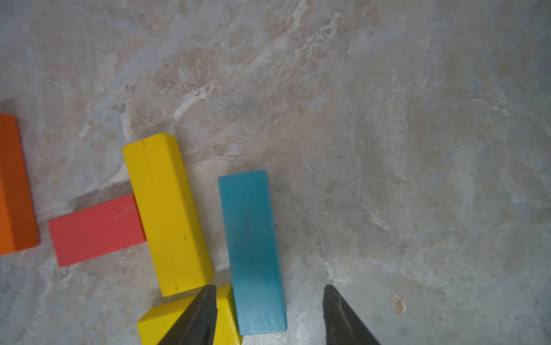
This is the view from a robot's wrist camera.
finger-to-light blue block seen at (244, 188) gap	0.054 meters.
the yellow bar seen at (165, 203) L/R of the jaws	Left.
the yellow bar seen at (165, 203) distance along gripper axis	0.040 meters.
